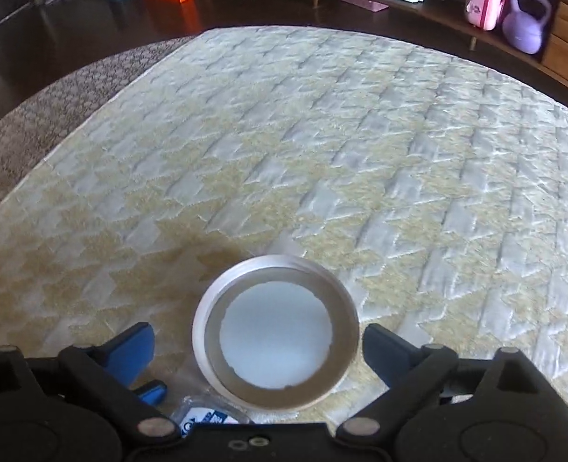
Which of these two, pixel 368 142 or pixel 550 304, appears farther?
pixel 368 142

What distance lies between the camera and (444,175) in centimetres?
22.6

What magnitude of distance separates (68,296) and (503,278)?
27.4cm

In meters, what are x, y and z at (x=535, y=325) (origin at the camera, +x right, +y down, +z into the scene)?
(0.152, 0.054, 0.162)

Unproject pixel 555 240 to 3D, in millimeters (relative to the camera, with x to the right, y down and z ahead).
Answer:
(193, 4, 191)

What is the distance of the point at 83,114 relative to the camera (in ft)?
1.03

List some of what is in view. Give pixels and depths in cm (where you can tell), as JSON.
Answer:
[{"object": "purple kettlebell", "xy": [527, 21]}, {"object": "tin", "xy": [276, 341], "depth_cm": 15.2}]

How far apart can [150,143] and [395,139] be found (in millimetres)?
193

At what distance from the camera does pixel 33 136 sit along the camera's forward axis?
0.31 metres

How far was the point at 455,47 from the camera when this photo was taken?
124.8 centimetres

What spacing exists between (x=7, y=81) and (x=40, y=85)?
0.56 m

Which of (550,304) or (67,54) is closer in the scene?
(550,304)

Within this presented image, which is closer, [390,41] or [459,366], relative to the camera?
[459,366]

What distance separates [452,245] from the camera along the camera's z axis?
0.642 ft

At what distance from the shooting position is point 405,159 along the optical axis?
0.23m

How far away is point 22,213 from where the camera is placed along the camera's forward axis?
236mm

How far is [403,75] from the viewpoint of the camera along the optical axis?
0.972 feet

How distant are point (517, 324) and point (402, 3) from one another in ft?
5.01
